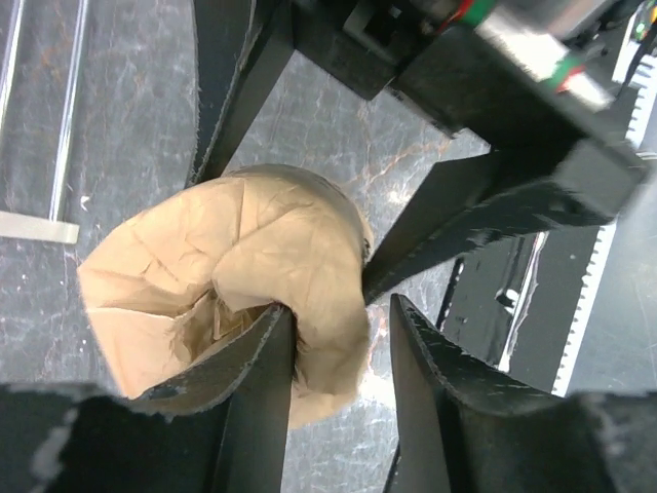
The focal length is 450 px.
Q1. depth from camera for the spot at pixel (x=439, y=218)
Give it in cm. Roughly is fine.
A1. 14 centimetres

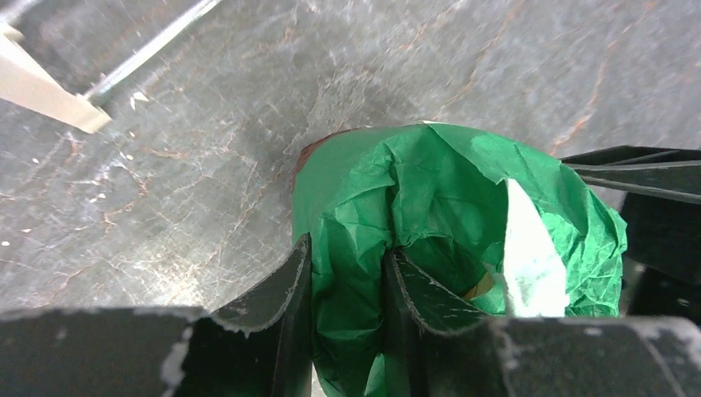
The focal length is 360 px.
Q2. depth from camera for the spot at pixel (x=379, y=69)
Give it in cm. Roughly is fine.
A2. 30 centimetres

